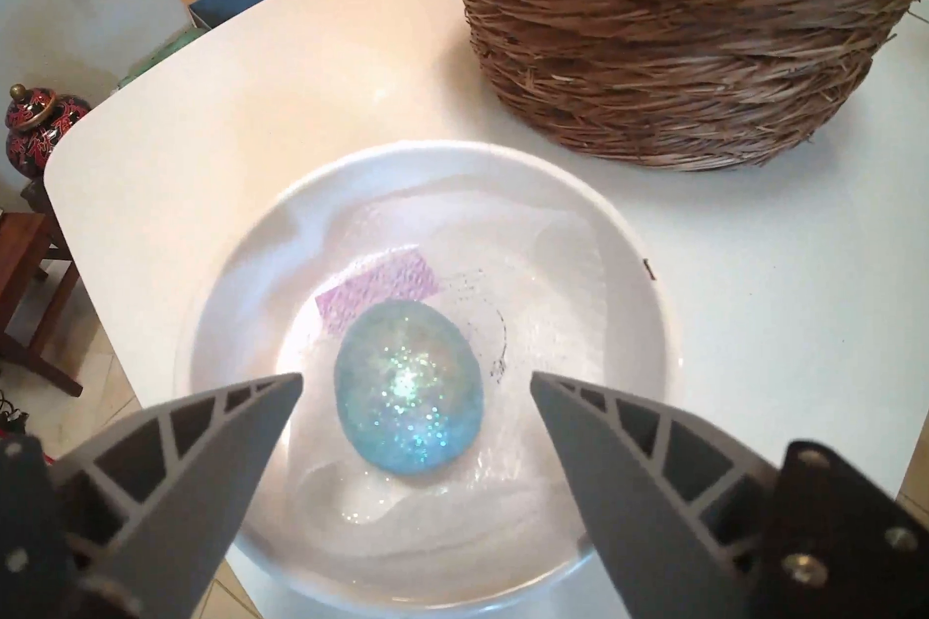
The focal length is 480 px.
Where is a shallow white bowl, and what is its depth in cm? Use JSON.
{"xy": [545, 280], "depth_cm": 16.7}
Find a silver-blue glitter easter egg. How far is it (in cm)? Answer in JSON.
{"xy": [404, 375], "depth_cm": 11.4}
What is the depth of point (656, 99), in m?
0.176
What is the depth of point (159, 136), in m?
0.272
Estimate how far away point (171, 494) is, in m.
0.068
